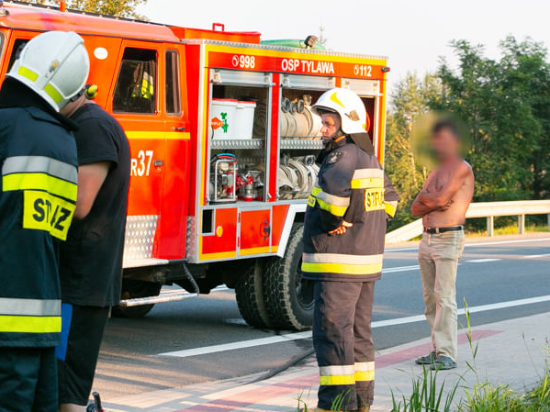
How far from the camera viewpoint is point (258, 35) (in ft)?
33.0

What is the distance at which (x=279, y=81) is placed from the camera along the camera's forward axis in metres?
9.86

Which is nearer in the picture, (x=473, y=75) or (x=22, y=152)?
(x=22, y=152)

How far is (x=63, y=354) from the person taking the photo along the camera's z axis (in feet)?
14.0

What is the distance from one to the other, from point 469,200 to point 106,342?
3.58 metres

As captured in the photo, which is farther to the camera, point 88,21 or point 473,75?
point 473,75

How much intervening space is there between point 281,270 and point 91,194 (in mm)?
5773

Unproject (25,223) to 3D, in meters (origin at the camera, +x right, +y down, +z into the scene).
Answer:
(-0.92, 0.06, 3.71)

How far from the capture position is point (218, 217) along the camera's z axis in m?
9.21

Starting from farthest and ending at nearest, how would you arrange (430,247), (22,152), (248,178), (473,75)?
(473,75) > (248,178) > (430,247) > (22,152)

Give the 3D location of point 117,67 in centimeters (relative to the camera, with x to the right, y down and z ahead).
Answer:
(-129, -114, 836)

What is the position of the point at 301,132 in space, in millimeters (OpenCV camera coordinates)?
(269, -744, 10334)

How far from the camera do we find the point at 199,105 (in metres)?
8.93

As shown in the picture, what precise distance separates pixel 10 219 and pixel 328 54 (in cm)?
706

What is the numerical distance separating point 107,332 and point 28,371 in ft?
20.2

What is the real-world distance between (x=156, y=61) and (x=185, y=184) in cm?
110

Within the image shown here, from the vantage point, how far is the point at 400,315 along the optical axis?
1156cm

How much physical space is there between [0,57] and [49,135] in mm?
4054

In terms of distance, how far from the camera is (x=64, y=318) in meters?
4.29

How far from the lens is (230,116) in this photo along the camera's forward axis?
30.8ft

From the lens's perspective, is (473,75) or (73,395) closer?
(73,395)

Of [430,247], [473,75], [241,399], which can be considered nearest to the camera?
[241,399]

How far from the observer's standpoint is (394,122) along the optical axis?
61.2 m
